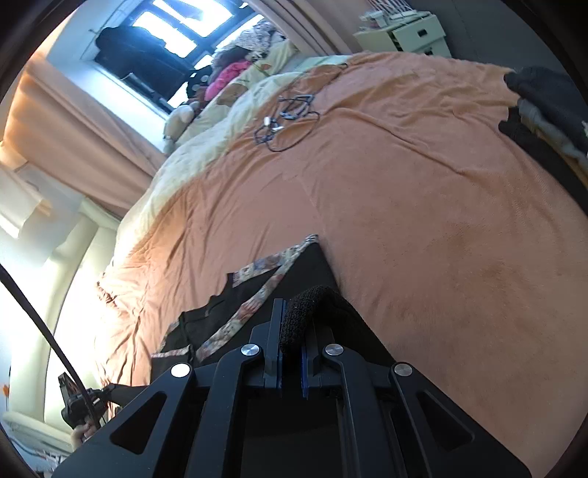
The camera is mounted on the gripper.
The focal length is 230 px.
What distance is the bedspread at (441, 221) from the camera at, in metres? 0.199 m
Determine the distance from pixel (409, 174) to the bedspread at (441, 221). Answer in metres. 0.095 m
which of pixel (197, 174) and pixel (115, 238) does the camera see from farther away pixel (115, 238)
